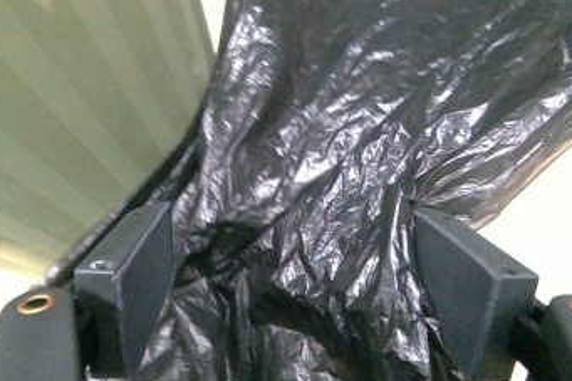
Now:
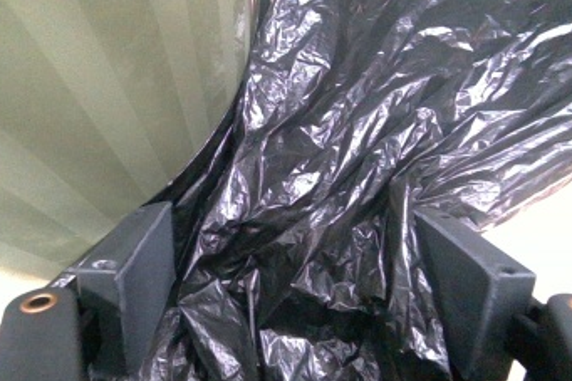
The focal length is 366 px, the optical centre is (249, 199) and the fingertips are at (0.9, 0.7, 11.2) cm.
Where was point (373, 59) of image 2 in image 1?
[325, 81]
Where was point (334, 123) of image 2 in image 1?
[293, 137]
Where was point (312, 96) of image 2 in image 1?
[271, 113]
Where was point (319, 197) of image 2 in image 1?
[284, 199]
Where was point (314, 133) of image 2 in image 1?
[276, 144]
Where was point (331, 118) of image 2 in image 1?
[289, 133]
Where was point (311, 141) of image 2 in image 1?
[273, 151]
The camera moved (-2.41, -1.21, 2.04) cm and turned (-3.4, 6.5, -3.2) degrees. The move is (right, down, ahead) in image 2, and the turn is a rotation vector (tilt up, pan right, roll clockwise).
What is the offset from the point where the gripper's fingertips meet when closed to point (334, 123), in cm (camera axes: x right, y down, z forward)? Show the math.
Match in image 1: (293, 137)
Lens distortion: small
With the camera's turn undone = (293, 137) rotated by (3.4, -6.5, 3.2) degrees = (256, 116)
Shift in x = 256 - 334 = -78 px
Pixels from centre = 256 - 249 = 7 px
Depth = (focal length * move right - pixels from centre * move ahead) / shift = (366 * (-2.41) - 7 * 2.04) / (-78) = (-882.06 - 14.28) / (-78) = -896.34 / (-78) = 11.5 cm
Right of the camera = (x - centre x) * depth / focal length = (334 - 249) * 11.5 / 366 = 2.7 cm
Down from the camera = (y - centre y) * depth / focal length = (123 - 199) * 11.5 / 366 = -2.4 cm
From the fingertips = (right, down, depth) - fingertips = (2.7, -2.4, 11.5) - (0.9, 0.7, 11.2) = (1.8, -3.1, 0.3) cm
Would closing now pinch that exact spot? no
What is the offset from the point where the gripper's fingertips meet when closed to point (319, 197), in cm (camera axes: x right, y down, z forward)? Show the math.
Match in image 1: (284, 199)
Lens distortion: small
With the camera's turn undone = (284, 199) rotated by (3.4, -6.5, 3.2) degrees = (243, 178)
Shift in x = 243 - 319 = -76 px
Pixels from centre = 243 - 249 = -6 px
Depth = (focal length * move right - pixels from centre * move ahead) / shift = (366 * (-2.41) - (-6) * 2.04) / (-76) = (-882.06 - (-12.24)) / (-76) = -869.82 / (-76) = 11.4 cm
Right of the camera = (x - centre x) * depth / focal length = (319 - 249) * 11.4 / 366 = 2.2 cm
Down from the camera = (y - centre y) * depth / focal length = (197 - 199) * 11.4 / 366 = -0.1 cm
From the fingertips = (right, down, depth) - fingertips = (2.2, -0.1, 11.4) - (0.9, 0.7, 11.2) = (1.3, -0.8, 0.2) cm
Would closing now pinch that exact spot? yes
